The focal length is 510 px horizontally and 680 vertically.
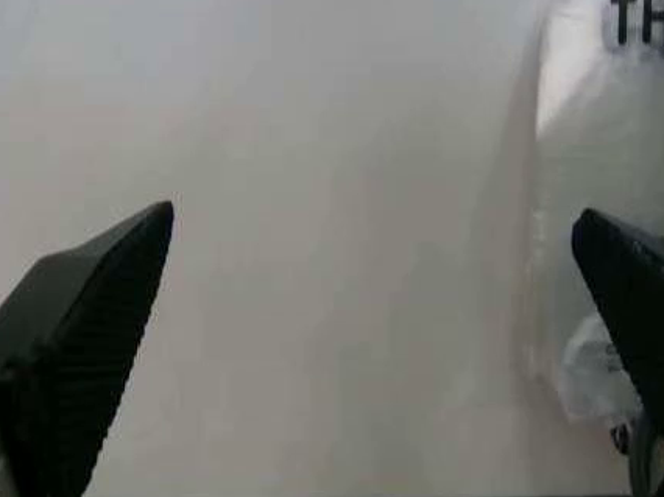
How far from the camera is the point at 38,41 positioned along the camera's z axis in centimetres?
46.7

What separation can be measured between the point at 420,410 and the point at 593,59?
1.016 feet

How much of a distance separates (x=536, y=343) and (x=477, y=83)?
0.180 metres

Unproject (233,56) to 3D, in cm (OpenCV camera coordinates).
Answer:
(-9.1, -13.2, 45.6)

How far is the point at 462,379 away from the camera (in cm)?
53.4

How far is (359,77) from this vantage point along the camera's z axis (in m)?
0.452

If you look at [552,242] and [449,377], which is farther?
[449,377]

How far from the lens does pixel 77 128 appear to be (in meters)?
0.489

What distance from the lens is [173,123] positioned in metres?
0.479

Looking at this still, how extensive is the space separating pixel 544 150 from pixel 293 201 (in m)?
0.228

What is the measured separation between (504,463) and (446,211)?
0.233m

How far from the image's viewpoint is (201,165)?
490 millimetres

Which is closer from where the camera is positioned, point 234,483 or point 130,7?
point 130,7

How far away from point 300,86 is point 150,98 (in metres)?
0.144

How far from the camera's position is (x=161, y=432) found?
58.9 centimetres

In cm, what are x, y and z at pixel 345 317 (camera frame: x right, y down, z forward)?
(1.4, 5.2, 52.4)

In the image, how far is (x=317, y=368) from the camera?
1.790ft

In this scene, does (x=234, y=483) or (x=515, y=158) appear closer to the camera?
(x=515, y=158)

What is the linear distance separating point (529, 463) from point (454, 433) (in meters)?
0.086

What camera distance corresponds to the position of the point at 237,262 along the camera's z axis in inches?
20.35

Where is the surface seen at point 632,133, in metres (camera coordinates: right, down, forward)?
(0.237, -0.069, 0.395)
